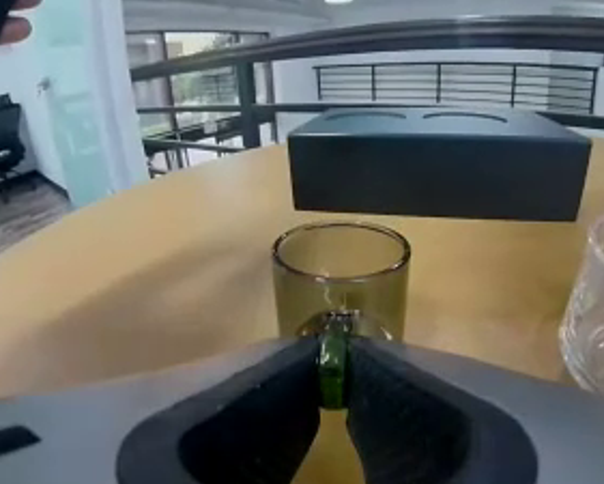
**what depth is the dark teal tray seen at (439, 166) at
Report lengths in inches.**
Somewhere near 8.7in.

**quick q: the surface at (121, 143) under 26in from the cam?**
No.

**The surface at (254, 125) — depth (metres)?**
That's 1.182m.

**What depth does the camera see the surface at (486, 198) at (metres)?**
Depth: 0.224m.

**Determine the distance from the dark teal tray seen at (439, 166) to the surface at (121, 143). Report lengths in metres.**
Estimated: 1.619m.

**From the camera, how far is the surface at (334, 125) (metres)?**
It's about 0.264m away.

